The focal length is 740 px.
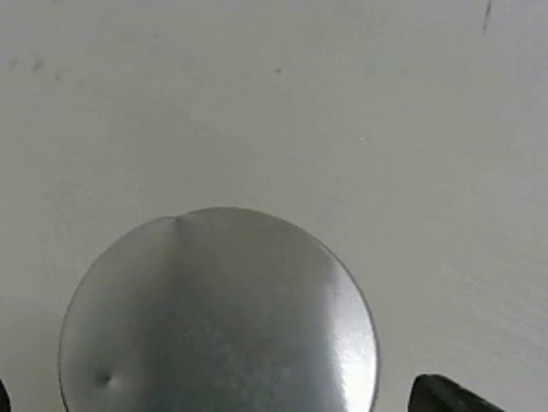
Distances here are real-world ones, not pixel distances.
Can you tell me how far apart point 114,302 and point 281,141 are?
0.19m

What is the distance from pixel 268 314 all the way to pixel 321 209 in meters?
0.17

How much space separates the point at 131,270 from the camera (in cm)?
13.4

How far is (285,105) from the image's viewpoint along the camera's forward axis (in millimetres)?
323

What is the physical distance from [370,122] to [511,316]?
0.324 feet

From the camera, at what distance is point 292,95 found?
1.067 ft

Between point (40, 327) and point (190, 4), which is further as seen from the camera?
point (190, 4)

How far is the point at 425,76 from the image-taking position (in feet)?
1.09

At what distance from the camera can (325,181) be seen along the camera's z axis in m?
0.31

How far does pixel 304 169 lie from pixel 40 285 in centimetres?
11.6

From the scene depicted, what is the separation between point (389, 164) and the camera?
1.036 ft

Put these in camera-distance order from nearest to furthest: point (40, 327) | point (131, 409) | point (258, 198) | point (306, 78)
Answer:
1. point (131, 409)
2. point (40, 327)
3. point (258, 198)
4. point (306, 78)

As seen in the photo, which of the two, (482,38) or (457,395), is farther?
(482,38)

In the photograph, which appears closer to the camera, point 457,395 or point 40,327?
point 457,395

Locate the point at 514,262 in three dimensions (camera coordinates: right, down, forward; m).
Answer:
(0.096, 0.023, 0.302)

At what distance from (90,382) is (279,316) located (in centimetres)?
3.6

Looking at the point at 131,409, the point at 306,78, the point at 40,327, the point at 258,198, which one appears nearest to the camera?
the point at 131,409

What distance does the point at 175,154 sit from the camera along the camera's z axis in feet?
1.02

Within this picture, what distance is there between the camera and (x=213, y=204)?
0.994 feet

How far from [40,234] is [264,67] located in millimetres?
119

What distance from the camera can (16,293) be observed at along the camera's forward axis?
0.28 meters

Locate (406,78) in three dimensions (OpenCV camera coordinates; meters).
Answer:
(0.057, -0.054, 0.333)

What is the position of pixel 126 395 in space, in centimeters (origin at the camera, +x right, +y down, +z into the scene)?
(-2.6, 3.3, 12.5)
